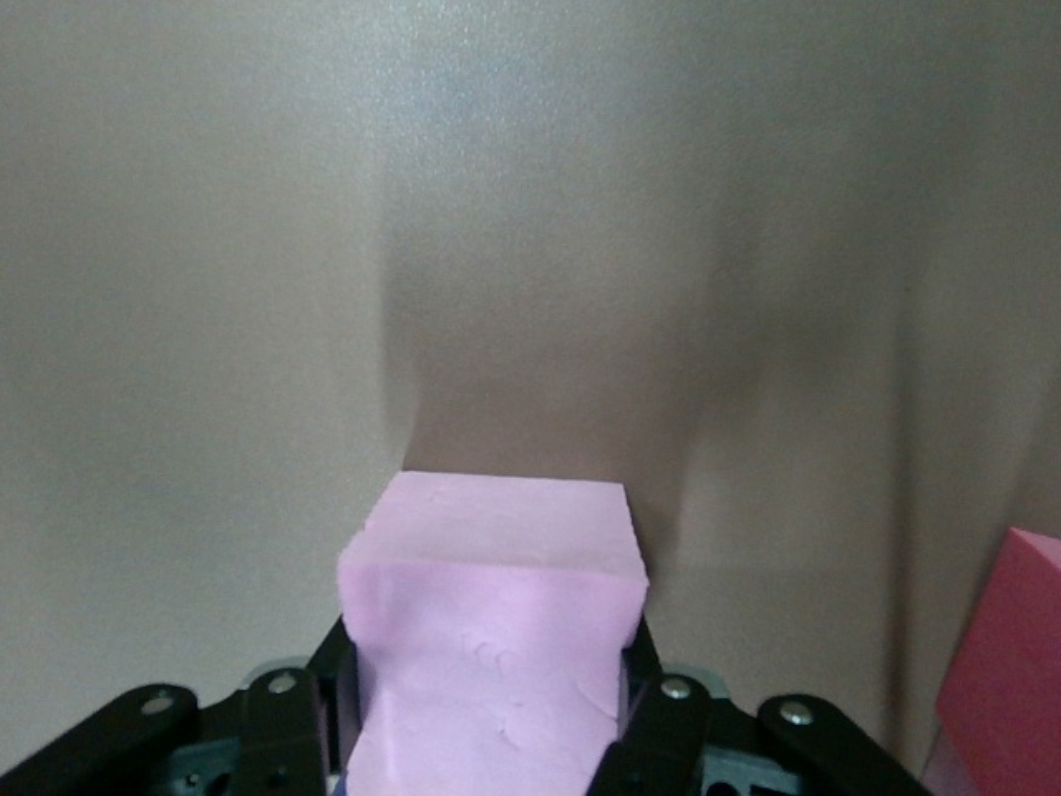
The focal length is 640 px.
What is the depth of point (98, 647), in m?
0.203
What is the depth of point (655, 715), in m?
0.107
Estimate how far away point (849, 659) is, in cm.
18.6
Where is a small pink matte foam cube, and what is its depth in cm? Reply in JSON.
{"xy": [491, 592], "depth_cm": 12.6}
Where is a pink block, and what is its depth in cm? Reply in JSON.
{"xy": [1000, 697], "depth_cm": 16.0}
